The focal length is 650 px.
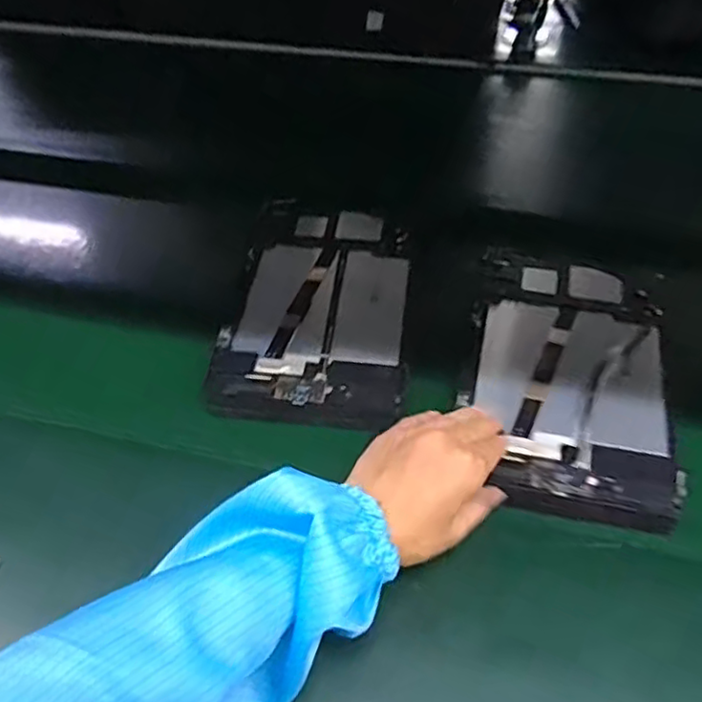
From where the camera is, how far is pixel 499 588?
15.52 inches

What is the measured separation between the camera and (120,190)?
0.817 meters

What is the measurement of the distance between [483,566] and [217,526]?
17.3cm

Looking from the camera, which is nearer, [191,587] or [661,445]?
[191,587]

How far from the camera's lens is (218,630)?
289mm

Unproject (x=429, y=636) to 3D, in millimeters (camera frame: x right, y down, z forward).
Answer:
(48, 174, 376)

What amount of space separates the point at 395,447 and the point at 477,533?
0.086 meters

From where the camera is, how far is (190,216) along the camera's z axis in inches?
32.93

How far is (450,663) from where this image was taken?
36.5cm

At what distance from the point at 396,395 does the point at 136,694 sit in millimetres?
275

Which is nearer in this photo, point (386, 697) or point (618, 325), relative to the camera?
point (386, 697)

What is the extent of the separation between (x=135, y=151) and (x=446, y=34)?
41.4 centimetres

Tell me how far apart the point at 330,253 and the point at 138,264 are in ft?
1.083

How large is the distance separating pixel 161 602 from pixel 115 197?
0.634 metres

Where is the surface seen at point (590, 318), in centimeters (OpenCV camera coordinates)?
(18.9, -2.1, 53.1)

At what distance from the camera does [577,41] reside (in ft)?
3.105

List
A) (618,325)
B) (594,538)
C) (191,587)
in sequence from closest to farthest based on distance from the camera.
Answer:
(191,587)
(594,538)
(618,325)

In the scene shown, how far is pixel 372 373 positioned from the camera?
0.490 metres

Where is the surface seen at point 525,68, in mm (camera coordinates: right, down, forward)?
(221, -350, 892)

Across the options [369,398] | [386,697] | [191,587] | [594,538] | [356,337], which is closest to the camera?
[191,587]

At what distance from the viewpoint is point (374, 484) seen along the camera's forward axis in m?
0.373

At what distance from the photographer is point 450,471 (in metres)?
0.364

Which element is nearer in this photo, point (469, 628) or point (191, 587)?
point (191, 587)
